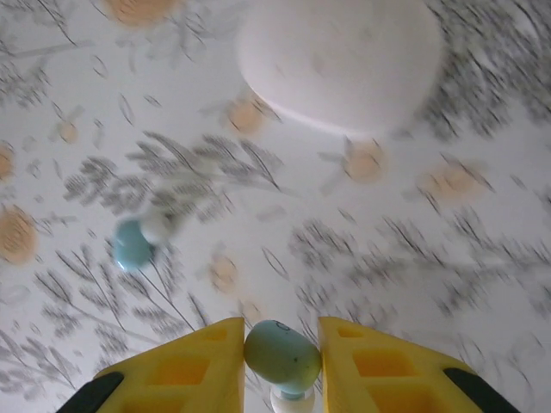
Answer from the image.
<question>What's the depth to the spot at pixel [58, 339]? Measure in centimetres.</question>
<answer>Approximately 16.6 centimetres.</answer>
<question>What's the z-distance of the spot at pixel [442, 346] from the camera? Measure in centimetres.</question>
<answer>It's about 11.2 centimetres away.</answer>
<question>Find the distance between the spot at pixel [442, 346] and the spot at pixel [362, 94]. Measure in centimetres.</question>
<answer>Just about 8.6 centimetres.</answer>
